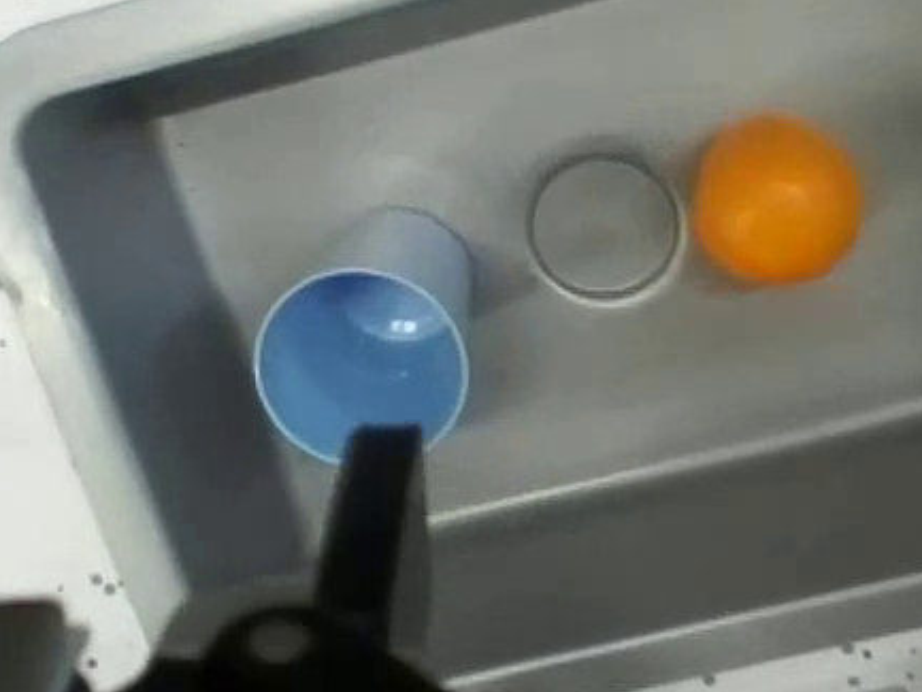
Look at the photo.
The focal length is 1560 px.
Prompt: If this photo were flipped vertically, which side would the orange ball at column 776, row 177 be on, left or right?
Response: Right.

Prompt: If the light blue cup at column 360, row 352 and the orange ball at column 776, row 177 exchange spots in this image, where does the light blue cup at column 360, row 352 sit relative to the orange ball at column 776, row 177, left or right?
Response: Right.

